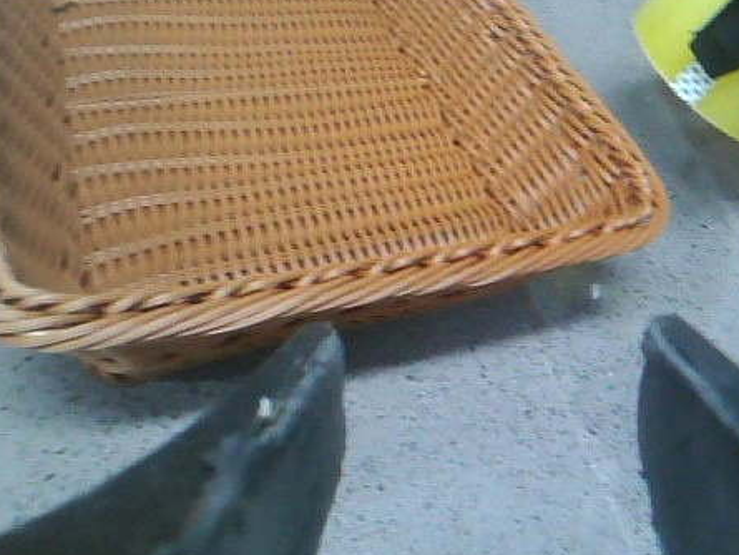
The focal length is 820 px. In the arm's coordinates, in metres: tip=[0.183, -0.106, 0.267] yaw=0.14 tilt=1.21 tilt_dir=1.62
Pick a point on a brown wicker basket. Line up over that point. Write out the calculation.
Brown wicker basket: at (263, 103)
Where the gripper would land: below the picture
Gap right in the picture: about -0.069 m
Gap up in the picture: about 0.253 m
Picture right, in the arm's axes = (cos(yaw), sin(yaw)) = (cos(0.14), sin(0.14)) = (0.990, 0.140)
Picture up, in the arm's axes = (-sin(yaw), cos(yaw)) = (-0.140, 0.990)
Move = gap right * picture right + gap up * picture up = -0.069 * (0.990, 0.140) + 0.253 * (-0.140, 0.990) = (-0.104, 0.241) m
New position = tip + move = (0.183, -0.106) + (-0.104, 0.241) = (0.079, 0.135) m
Length of the move = sqrt((-0.104)^2 + 0.241^2) = 0.262 m
Lined up to begin with (within 0.02 m)? 0.262 >= 0.02, so no
